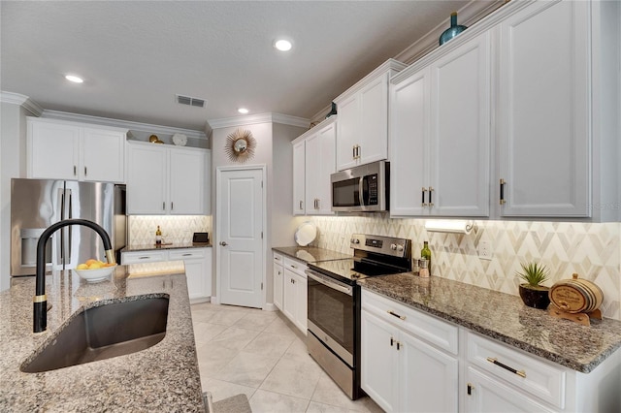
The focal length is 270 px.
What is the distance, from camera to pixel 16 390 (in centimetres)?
67

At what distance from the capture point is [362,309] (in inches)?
77.8

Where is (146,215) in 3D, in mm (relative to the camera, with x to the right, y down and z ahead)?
(-2521, 141, 4180)

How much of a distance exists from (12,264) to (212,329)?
2248 mm

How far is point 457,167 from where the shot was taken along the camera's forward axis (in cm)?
161

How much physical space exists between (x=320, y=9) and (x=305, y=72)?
85 cm

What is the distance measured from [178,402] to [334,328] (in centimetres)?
180

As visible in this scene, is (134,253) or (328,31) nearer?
(328,31)

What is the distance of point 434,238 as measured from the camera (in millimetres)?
2107

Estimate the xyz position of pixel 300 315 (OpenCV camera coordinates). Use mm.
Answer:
(-110, 1182, 2953)

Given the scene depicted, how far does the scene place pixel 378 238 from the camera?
2.58 m

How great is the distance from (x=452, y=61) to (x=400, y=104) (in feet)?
1.40

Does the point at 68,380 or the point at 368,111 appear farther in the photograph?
the point at 368,111

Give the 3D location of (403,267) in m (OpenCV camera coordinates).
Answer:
(0.79, 0.51, 2.31)

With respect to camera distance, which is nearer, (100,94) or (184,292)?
(184,292)

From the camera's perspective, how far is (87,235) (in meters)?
3.20

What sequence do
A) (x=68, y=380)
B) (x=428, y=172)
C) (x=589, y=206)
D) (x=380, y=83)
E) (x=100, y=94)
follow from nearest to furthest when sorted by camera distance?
1. (x=68, y=380)
2. (x=589, y=206)
3. (x=428, y=172)
4. (x=380, y=83)
5. (x=100, y=94)

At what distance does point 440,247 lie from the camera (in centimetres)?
206

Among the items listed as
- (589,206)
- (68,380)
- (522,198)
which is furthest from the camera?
(522,198)

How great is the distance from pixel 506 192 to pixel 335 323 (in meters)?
1.57

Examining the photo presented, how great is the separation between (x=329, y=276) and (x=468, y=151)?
1379mm

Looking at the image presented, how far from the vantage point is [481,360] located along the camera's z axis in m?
1.23

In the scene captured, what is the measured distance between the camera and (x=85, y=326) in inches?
50.8
